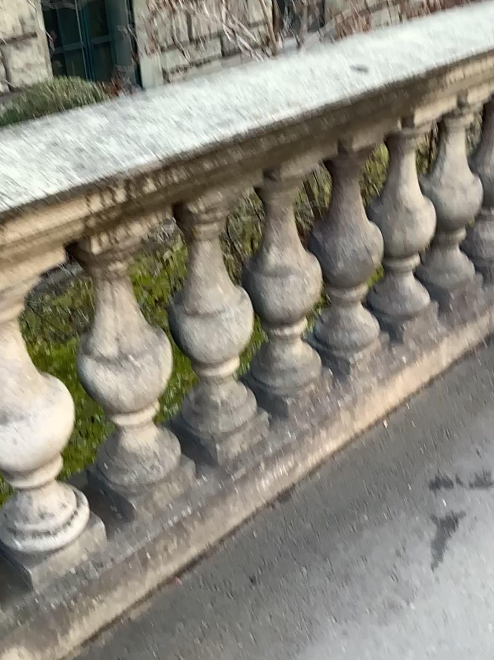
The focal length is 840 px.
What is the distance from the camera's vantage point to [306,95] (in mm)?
1738

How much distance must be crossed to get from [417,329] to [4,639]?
1.43m

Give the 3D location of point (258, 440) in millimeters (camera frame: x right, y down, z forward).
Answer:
(29, 274, 2125)

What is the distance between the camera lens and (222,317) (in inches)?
75.4

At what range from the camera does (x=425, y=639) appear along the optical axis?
186 cm

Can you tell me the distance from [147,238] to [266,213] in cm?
41

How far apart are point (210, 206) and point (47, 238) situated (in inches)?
18.8

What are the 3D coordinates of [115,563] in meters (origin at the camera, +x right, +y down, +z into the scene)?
(-0.28, 0.50, 1.87)

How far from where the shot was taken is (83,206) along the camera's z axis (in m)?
1.39

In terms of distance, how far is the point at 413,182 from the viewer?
2.38 meters

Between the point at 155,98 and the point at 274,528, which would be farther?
the point at 274,528

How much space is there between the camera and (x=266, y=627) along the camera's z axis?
1.89 m

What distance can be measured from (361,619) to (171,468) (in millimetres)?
532

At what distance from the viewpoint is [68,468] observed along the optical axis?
1760 millimetres

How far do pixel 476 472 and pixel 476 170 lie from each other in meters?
0.97

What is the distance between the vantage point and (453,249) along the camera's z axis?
8.80ft

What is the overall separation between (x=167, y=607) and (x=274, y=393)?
571 mm

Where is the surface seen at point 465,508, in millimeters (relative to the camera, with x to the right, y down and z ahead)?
(555, 451, 2192)

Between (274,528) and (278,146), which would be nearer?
(278,146)

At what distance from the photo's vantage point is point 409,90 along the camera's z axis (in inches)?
78.7
